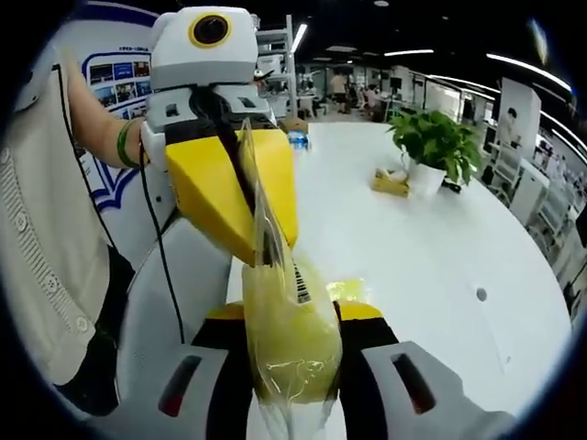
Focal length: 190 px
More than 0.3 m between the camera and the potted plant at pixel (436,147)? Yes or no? yes
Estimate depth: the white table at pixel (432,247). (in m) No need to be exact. It's roughly 0.42 m from the lens.
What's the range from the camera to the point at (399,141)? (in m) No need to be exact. Roughly 0.61 m.
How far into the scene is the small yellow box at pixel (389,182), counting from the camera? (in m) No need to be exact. 0.61 m.
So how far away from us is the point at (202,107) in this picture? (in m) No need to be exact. Looks like 0.09 m.
